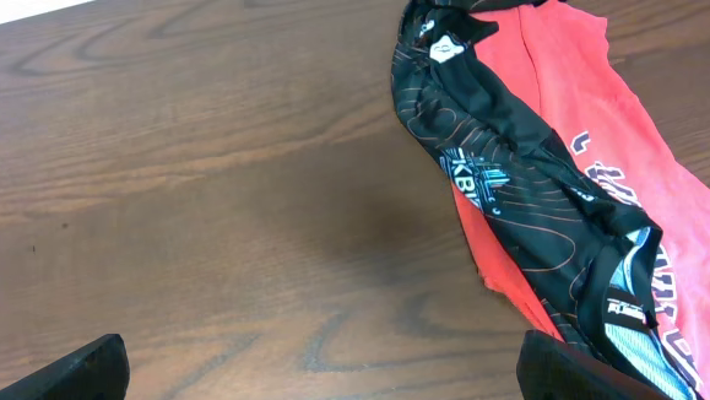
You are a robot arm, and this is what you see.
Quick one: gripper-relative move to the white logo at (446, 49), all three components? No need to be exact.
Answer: 0.13m to the right, 0.06m up, 0.38m forward
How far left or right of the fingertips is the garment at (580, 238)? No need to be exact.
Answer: 0.21m to the right
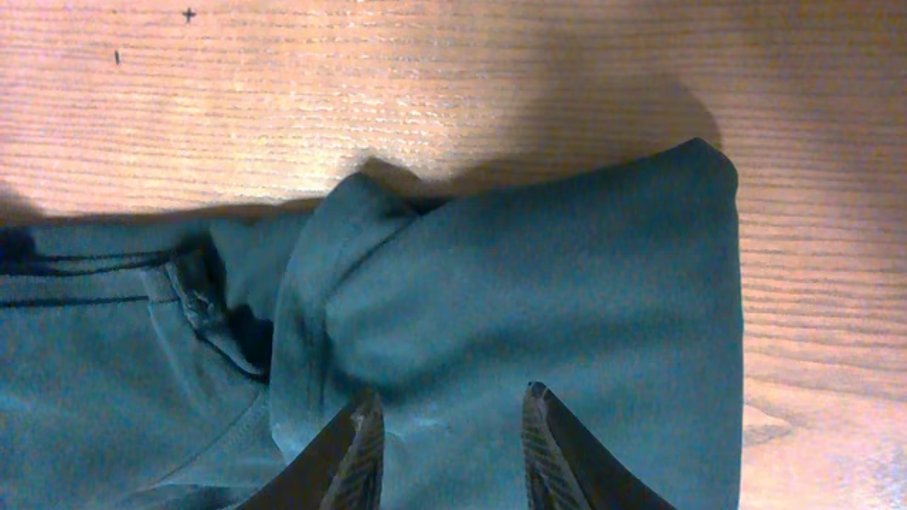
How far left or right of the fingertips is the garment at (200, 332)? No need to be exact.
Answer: 0.11m to the left
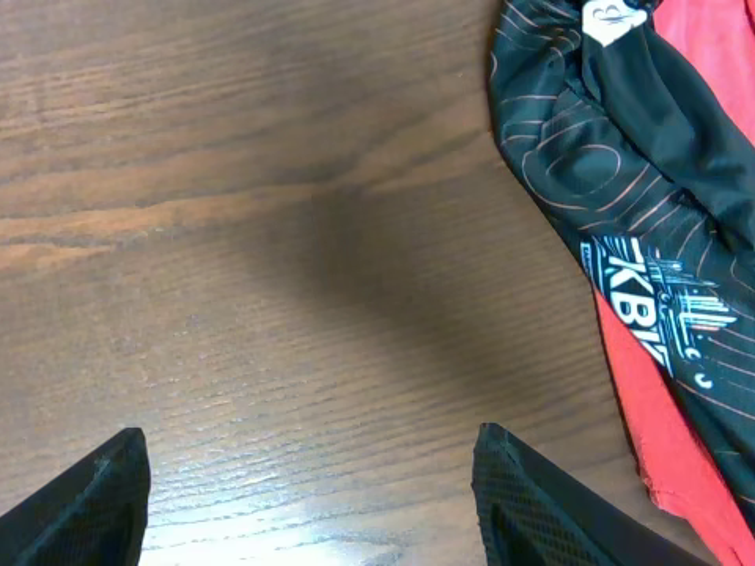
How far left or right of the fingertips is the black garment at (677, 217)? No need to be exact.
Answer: 0.18m to the right
